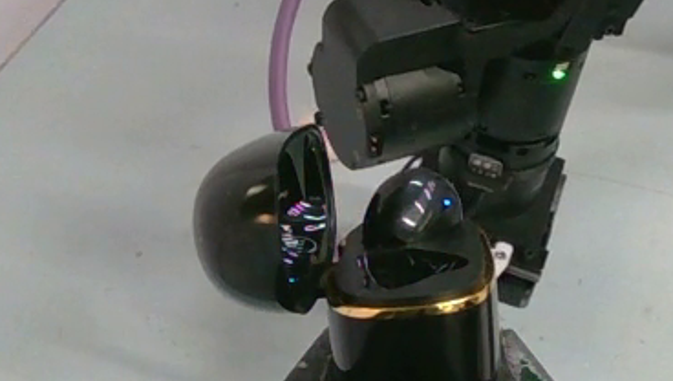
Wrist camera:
Which is closest to the camera between pixel (x=169, y=162) and the glossy black charging case seen at (x=414, y=378)?
=> The glossy black charging case seen at (x=414, y=378)
Measure pixel (x=472, y=158) to pixel (x=595, y=361), straight line.
=> About 17.0 centimeters
Compute the depth difference, pixel (x=595, y=361) minus pixel (x=472, y=158).
=> About 8.0 centimeters
Tell me: pixel (x=304, y=272) or pixel (x=211, y=132), which is nearer the camera?
=> Pixel (x=304, y=272)
